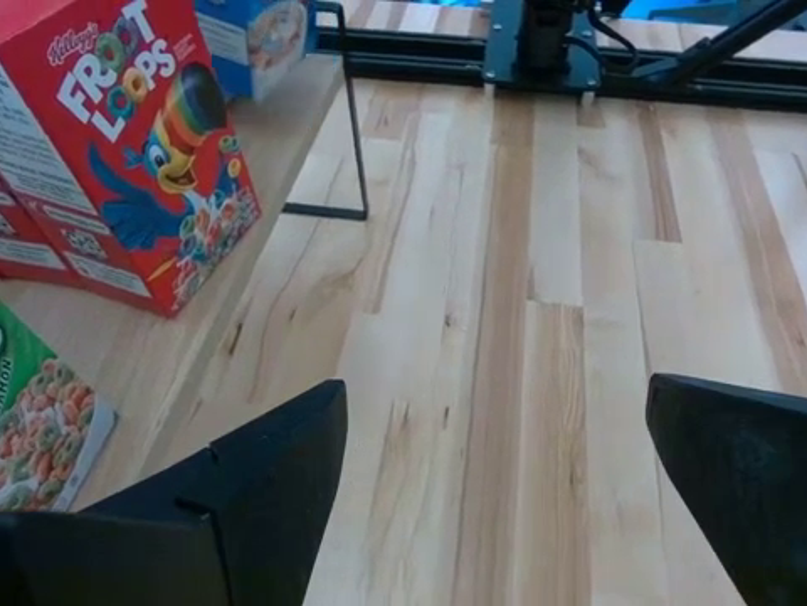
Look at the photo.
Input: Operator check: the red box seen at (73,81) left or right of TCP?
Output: left
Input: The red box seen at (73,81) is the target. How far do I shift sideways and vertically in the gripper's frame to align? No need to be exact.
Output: left: 0.12 m, then up: 0.06 m
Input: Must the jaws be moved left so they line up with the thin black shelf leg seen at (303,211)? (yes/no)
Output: yes
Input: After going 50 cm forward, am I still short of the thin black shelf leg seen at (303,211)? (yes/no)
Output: no
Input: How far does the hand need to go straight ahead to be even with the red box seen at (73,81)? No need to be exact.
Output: 0.07 m
